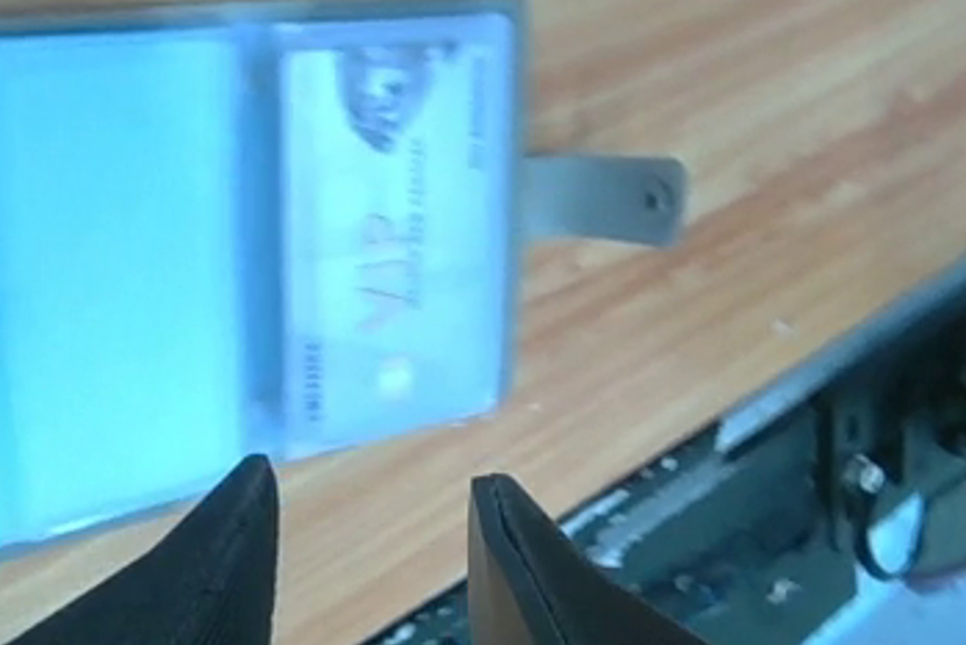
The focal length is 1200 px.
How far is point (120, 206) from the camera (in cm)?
22.4
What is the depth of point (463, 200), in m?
0.274
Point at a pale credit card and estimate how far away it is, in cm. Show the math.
Position in the image: (394, 103)
Opposite edges: (396, 43), (400, 430)
Span in pixels = sqrt((400 - 396)^2 + (430 - 43)^2) = 387 px
Physical span ≈ 8.8 cm
Depth = focal length * physical span / span in pixels = 1200 * 8.8 / 387 = 27.3 cm
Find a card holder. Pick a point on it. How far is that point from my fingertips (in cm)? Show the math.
Where the fingertips would meet: pixel (373, 486), depth ≈ 14.9 cm
Card holder: pixel (197, 206), depth ≈ 23.5 cm
Forward = object depth - fingertip depth = 23.5 - 14.9 = 8.6 cm
Right of the fingertips ≈ -3.5 cm
Down from the fingertips ≈ -4.4 cm
Total distance = sqrt(forward^2 + right^2 + down^2) = sqrt(8.6^2 + (-3.5)^2 + (-4.4)^2) = 10.3 cm
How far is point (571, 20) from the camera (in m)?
0.301
